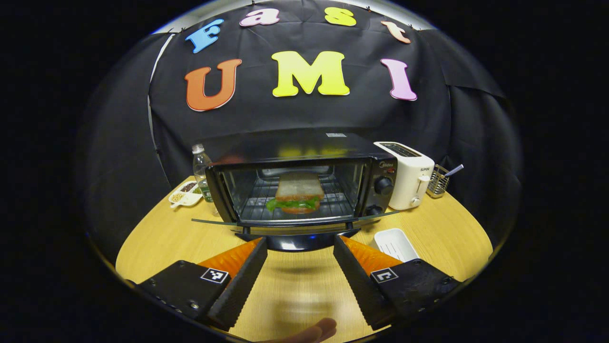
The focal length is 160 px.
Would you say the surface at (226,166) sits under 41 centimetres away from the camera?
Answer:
yep
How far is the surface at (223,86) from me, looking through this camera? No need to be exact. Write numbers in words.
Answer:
forty-nine centimetres
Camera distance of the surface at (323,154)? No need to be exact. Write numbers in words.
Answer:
twenty-three centimetres
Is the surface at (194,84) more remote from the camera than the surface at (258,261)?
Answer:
yep
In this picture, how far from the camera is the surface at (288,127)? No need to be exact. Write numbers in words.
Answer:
fifty-eight centimetres
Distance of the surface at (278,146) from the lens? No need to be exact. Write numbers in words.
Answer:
twenty-nine centimetres
